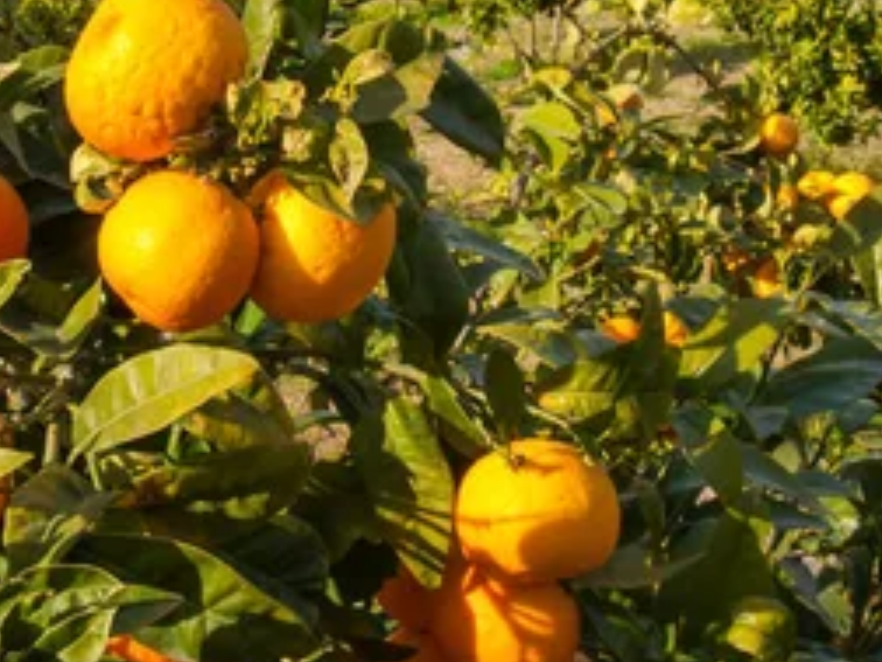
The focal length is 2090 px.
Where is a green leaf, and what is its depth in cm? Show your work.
Position in the image: (155, 394)
Edges: (75, 432), (246, 355)
Size in the image = √((246 − 75)² + (432 − 355)²) = 188 px
Physical size ≈ 7.6 cm
Distance from the camera = focal length × physical size / size in the image = 2090 × 7.6 / 188 = 84.5 cm
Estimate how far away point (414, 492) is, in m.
0.913
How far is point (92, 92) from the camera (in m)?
0.850
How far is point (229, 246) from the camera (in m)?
0.833
